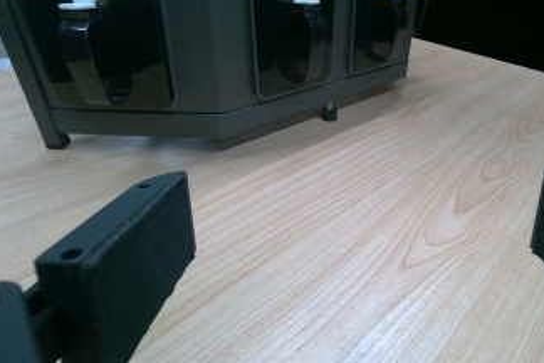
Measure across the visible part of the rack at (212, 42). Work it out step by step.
True size ≈ 37.0 cm
Edge pixels: (9, 54), (408, 54)
Size in pixels = 408 − 9 = 399 px
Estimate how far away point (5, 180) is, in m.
0.253
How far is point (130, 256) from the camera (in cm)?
6.8
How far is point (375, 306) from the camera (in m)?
0.188
